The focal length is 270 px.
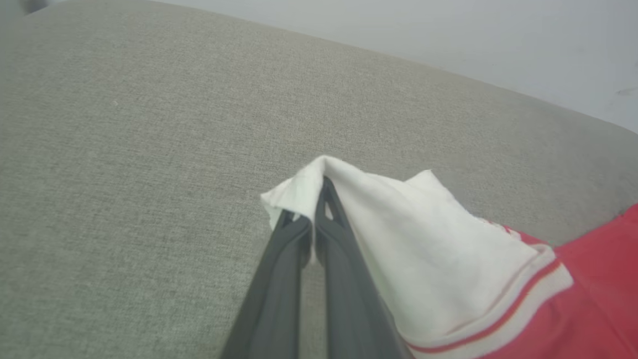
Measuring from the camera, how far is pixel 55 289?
133 mm

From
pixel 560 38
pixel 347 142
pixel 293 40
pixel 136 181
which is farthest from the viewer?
pixel 560 38

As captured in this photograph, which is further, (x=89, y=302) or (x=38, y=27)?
(x=38, y=27)

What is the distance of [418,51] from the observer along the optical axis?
587mm

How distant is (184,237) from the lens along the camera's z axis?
0.159 meters

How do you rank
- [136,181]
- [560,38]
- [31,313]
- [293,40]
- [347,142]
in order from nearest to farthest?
1. [31,313]
2. [136,181]
3. [347,142]
4. [293,40]
5. [560,38]

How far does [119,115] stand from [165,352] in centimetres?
17.0

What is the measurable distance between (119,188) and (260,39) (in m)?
0.261

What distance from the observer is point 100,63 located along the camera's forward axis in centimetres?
23.9

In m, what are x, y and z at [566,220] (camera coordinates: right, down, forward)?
(0.226, 0.038, 0.239)

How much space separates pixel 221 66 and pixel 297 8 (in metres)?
0.360

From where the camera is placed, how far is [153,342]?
132 millimetres

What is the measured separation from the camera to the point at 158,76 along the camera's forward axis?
9.56 inches

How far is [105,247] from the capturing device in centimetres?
14.8

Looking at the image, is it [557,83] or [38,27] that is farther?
[557,83]

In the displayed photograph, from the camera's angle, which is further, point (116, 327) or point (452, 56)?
point (452, 56)

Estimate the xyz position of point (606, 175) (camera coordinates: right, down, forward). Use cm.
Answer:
(35.2, -0.5, 31.0)

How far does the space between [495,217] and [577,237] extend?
3.32 inches

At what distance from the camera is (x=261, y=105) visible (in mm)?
243

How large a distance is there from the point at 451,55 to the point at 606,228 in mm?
483

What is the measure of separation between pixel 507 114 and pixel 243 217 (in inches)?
14.43

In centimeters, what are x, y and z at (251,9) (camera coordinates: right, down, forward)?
(-14.1, -35.6, 54.3)

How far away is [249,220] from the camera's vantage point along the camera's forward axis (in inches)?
6.82
